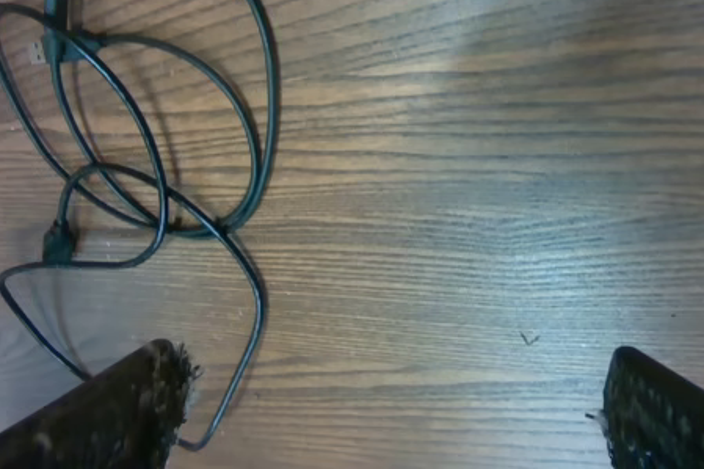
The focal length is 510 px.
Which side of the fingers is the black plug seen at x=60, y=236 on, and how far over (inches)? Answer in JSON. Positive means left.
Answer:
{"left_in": 8.8}
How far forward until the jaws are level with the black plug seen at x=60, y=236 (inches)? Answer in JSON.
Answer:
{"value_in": 8.3}
